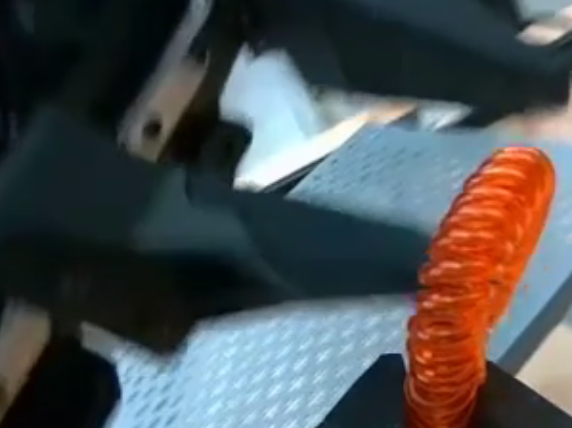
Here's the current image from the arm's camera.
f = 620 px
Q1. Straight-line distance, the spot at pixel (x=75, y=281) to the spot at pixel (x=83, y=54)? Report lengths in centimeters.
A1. Roughly 4.9 centimeters.

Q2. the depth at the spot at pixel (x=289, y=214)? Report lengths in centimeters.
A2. Roughly 9.9 centimeters.

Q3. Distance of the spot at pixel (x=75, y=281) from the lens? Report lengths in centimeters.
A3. Roughly 11.3 centimeters.

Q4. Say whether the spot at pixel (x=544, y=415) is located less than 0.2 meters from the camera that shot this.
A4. Yes.

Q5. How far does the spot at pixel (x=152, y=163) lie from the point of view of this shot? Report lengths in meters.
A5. Roughly 0.109 meters.

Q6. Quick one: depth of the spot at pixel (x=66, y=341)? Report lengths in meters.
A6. Roughly 0.147 meters.

